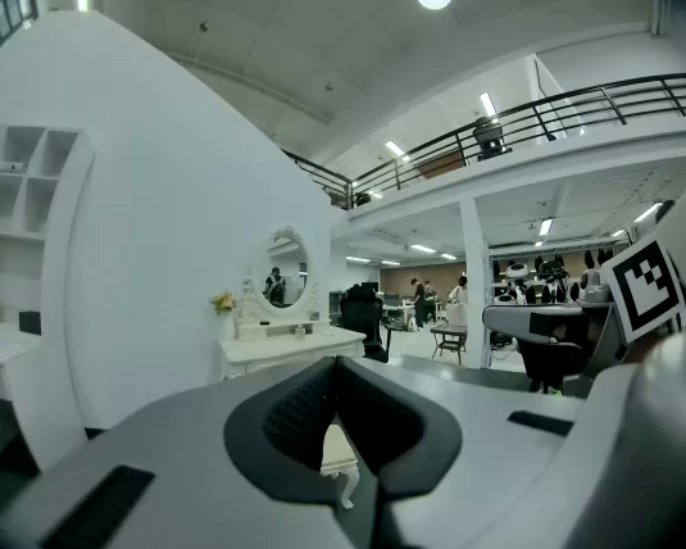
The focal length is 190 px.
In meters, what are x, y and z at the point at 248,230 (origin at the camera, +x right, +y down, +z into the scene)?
(-0.735, -0.339, 1.386)

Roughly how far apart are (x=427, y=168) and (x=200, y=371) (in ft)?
15.41

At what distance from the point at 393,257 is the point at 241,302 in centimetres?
617.7

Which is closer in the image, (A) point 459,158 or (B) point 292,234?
(B) point 292,234

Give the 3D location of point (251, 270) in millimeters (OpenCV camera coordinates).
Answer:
(-688, -29, 1385)

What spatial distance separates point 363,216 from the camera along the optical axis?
4333mm

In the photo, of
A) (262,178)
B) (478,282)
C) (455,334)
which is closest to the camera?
(262,178)

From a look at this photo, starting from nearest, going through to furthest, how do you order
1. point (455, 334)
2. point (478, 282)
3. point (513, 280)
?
point (513, 280) → point (478, 282) → point (455, 334)

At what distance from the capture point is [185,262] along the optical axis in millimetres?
1082

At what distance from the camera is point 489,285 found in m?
2.56

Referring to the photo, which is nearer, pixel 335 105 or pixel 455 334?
pixel 455 334

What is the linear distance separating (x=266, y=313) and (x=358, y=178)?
4.47 metres

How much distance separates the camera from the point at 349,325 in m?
2.46

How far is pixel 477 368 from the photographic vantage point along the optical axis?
240.4 cm

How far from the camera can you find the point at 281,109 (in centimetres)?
441.2

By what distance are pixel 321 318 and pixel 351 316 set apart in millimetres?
800

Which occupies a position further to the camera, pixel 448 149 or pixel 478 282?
pixel 448 149

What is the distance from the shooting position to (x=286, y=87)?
373.6 cm

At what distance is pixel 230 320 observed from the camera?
1216 millimetres

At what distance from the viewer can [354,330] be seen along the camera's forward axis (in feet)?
8.01

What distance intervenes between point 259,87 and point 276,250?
207.88 inches

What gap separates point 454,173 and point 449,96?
10.481 ft

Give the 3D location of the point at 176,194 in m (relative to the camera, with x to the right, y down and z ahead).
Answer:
(-1.151, -0.543, 1.020)
